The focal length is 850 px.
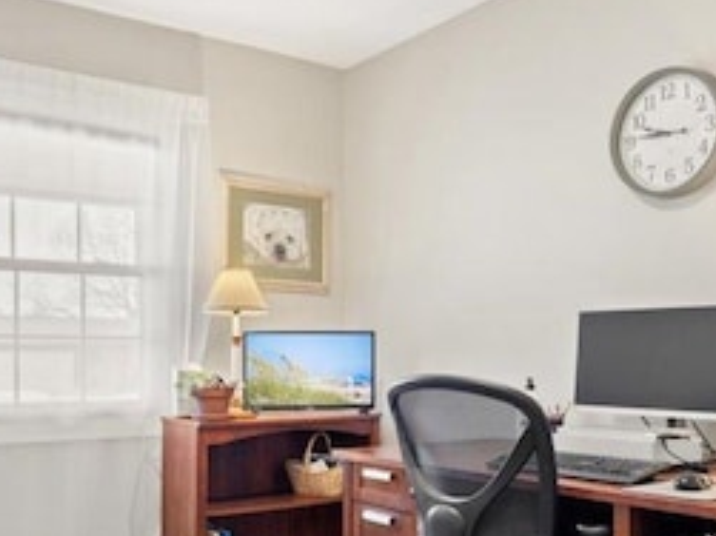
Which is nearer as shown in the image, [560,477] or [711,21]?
[560,477]

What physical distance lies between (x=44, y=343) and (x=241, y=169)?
3.88 ft

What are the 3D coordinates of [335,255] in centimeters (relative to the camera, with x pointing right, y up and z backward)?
(-12, 5, -411)

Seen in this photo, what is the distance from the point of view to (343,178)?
13.7 ft

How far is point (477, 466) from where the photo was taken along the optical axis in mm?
2075

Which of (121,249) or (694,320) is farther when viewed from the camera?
(121,249)

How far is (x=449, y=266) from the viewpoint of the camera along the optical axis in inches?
139

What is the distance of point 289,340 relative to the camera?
3.57m

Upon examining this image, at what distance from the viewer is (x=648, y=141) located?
2.82m

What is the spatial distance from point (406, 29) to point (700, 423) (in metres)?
2.08

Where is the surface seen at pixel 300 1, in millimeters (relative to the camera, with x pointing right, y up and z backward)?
(-233, 1036, -3480)

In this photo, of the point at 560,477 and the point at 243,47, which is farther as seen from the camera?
the point at 243,47

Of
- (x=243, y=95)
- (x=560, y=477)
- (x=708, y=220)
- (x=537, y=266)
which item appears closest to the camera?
(x=560, y=477)

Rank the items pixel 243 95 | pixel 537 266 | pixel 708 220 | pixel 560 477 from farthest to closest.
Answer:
pixel 243 95 → pixel 537 266 → pixel 708 220 → pixel 560 477

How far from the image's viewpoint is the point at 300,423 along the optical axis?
3.39 meters

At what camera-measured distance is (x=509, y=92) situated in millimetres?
3346

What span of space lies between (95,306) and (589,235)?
1.91 meters

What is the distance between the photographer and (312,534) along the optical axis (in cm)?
375

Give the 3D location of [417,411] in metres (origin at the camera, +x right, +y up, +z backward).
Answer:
(0.15, -0.38, -2.18)

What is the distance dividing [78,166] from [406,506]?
187 centimetres

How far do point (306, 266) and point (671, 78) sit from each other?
183 centimetres

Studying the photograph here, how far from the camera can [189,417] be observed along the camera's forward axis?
3.35 meters

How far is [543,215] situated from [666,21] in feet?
2.41
